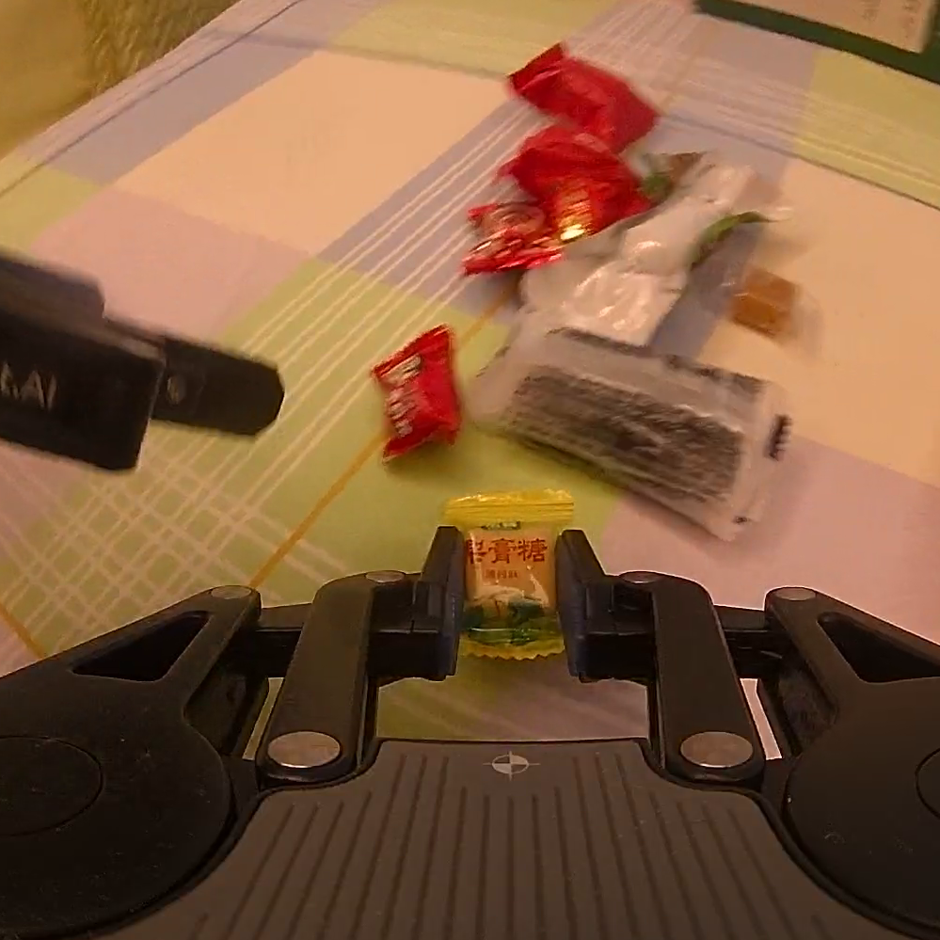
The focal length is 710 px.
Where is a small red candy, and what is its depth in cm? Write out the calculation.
Location: (418, 391)
Endpoints: (383, 397), (457, 386)
Size in pixels = sqrt((457 - 383)^2 + (397 - 386)^2) = 75 px
True size ≈ 2.1 cm
Distance = focal length * true size / size in pixels = 710 * 2.1 / 75 = 19.9 cm
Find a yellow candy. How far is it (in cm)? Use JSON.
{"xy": [509, 528], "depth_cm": 13.9}
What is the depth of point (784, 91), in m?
0.36
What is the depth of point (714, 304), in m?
0.24
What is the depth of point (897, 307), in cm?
24.5
